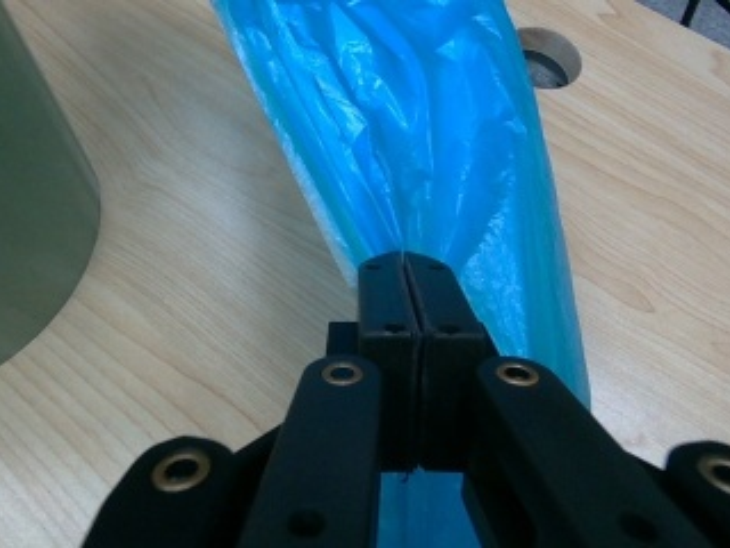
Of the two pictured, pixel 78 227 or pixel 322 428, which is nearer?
pixel 322 428

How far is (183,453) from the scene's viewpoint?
2.36 inches

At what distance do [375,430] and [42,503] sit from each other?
0.616 feet

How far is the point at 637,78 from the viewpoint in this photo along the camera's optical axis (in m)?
0.296

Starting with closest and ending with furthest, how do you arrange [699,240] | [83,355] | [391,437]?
[391,437], [83,355], [699,240]

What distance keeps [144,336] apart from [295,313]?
66mm

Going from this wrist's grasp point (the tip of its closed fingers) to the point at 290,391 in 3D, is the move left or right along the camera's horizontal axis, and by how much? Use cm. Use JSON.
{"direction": "left", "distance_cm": 3.7}

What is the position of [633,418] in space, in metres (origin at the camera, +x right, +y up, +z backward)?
(0.115, -0.062, -0.215)

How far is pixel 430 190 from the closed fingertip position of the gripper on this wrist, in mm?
60

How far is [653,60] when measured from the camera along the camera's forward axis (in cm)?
30.4

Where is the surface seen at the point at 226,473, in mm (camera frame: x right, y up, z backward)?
(-16, -24, -58)

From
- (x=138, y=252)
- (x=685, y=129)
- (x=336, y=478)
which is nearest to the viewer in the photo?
(x=336, y=478)

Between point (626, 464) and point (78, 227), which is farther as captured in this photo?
point (78, 227)

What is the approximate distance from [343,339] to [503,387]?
0.108 feet

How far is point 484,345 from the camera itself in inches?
3.20

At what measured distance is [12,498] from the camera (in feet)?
0.604

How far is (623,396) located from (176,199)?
0.226 meters

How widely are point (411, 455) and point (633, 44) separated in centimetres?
32.3

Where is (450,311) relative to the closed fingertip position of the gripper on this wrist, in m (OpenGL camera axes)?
(0.010, 0.002, 0.023)

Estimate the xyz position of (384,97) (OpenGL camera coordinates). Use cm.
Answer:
(0.6, 6.0, -16.7)

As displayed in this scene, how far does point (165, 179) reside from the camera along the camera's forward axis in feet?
0.807

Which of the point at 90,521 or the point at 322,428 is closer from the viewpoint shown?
the point at 322,428

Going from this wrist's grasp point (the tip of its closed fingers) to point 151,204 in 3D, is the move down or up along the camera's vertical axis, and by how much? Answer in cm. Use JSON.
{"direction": "up", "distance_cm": 4.3}

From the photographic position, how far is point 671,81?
0.298 m

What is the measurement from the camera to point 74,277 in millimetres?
217

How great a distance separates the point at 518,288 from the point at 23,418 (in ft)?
0.651

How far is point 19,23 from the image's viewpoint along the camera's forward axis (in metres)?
0.280
